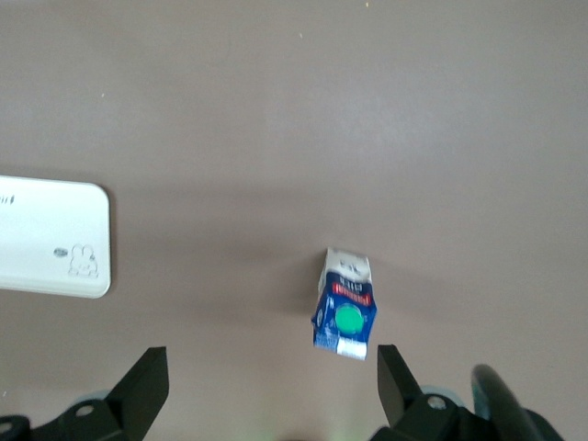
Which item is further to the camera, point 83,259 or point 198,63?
point 83,259

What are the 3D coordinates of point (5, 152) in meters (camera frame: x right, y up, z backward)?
(-0.539, 0.130, -0.652)

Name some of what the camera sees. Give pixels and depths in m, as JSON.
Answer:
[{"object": "milk", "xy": [346, 312], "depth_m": 0.455}]

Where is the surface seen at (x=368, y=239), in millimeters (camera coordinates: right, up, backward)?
(130, -31, -639)

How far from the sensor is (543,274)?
629mm

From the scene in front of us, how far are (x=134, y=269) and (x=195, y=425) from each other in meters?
0.357

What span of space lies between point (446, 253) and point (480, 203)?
103mm

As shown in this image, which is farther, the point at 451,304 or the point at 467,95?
the point at 451,304

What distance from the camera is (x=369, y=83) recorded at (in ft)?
1.926

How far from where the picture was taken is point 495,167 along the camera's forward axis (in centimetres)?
59.9

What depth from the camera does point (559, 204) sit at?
604mm

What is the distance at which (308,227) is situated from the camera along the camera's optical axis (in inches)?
25.29

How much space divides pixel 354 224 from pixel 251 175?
20.2 centimetres

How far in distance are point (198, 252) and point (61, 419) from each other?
1.894 feet

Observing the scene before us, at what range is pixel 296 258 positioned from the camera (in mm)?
655

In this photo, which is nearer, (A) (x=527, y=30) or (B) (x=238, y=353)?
(A) (x=527, y=30)

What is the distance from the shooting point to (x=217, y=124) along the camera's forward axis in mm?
618

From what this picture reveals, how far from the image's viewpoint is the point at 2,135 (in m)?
0.647
